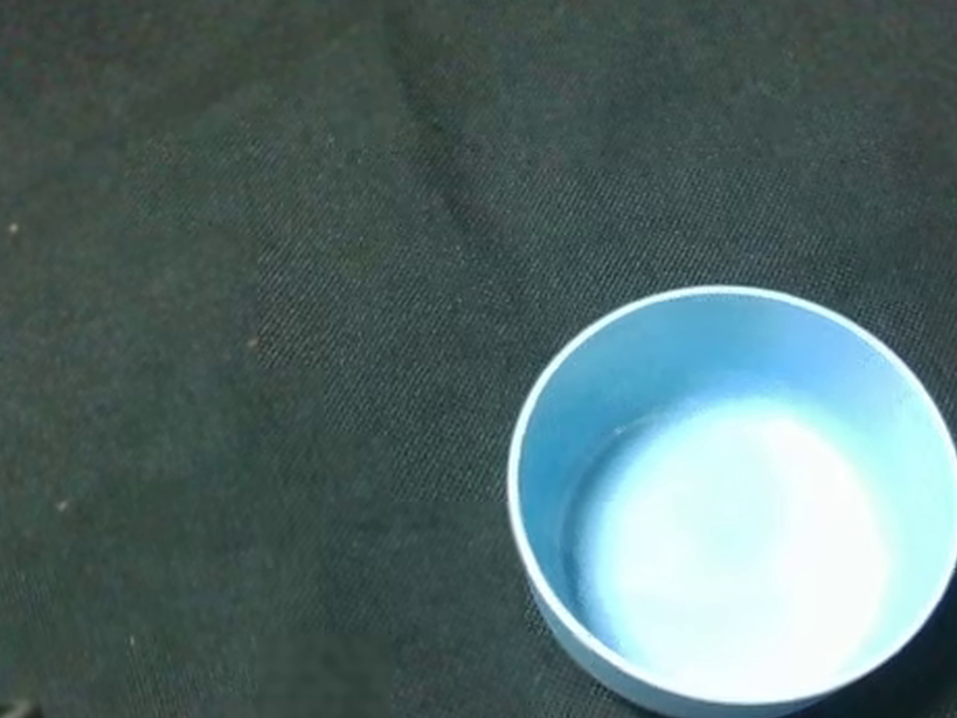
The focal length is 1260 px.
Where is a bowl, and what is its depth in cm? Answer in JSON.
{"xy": [735, 479], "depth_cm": 36.7}
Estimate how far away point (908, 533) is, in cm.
34.0
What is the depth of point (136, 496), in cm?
37.2
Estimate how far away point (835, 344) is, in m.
0.34
